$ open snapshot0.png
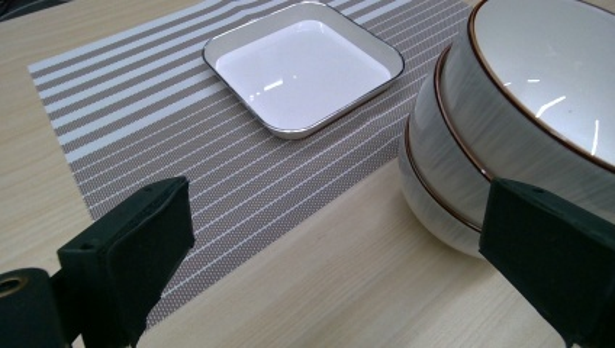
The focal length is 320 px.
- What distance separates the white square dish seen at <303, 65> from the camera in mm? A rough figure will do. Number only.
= 312
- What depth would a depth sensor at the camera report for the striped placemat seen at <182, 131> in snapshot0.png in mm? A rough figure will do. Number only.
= 268
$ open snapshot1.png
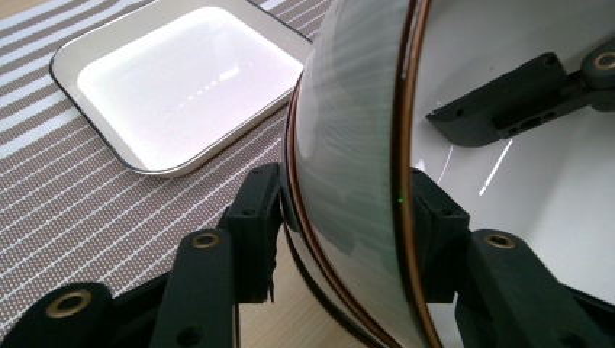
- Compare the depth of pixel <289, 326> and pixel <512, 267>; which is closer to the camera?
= pixel <512, 267>
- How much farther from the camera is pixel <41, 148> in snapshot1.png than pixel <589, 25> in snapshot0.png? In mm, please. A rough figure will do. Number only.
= 50
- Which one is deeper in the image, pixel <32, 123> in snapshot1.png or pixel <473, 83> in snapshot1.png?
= pixel <32, 123> in snapshot1.png
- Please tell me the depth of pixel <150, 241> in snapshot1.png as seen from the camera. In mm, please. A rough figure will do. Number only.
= 176
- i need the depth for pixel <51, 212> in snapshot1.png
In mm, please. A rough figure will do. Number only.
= 184
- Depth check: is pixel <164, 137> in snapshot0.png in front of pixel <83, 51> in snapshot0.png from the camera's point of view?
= Yep.
